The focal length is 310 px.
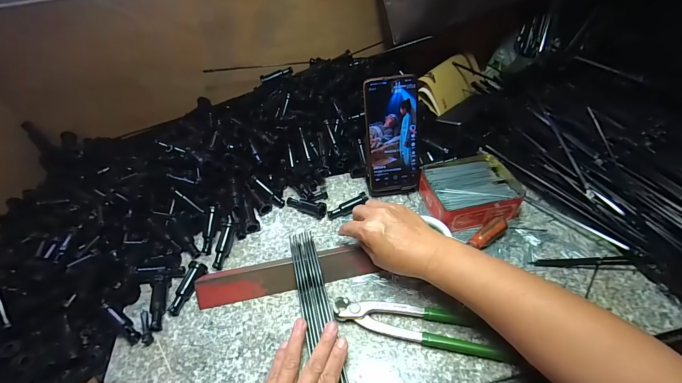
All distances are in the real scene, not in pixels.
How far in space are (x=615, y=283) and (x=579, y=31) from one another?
541 mm

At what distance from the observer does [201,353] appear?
0.36 m

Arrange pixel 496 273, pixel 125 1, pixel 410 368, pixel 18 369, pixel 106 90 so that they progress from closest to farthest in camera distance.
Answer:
1. pixel 496 273
2. pixel 410 368
3. pixel 18 369
4. pixel 125 1
5. pixel 106 90

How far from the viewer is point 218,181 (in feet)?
1.68

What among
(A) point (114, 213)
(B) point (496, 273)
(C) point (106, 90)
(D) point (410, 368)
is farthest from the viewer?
(C) point (106, 90)

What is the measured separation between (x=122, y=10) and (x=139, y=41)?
53 millimetres

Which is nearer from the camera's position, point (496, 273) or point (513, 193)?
point (496, 273)

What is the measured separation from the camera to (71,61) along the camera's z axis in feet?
1.96

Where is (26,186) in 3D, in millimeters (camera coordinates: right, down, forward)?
(-598, -10, 592)

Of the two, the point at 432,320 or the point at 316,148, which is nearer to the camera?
the point at 432,320

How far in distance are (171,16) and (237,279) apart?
0.49 meters

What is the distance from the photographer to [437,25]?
568 millimetres

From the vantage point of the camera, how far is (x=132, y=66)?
0.62 meters

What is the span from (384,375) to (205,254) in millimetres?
293

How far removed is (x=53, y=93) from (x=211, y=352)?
0.62m

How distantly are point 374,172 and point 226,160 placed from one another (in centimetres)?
24.8

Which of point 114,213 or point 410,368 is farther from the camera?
point 114,213

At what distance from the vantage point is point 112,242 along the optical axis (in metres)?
0.45

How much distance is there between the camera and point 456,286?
312 millimetres

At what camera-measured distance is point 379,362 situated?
33.7cm

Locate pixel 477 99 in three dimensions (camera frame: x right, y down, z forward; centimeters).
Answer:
(26.0, -17.7, 59.7)

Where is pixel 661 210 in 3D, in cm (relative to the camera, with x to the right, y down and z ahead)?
(39.4, 2.3, 38.4)

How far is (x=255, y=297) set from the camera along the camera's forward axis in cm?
39.9
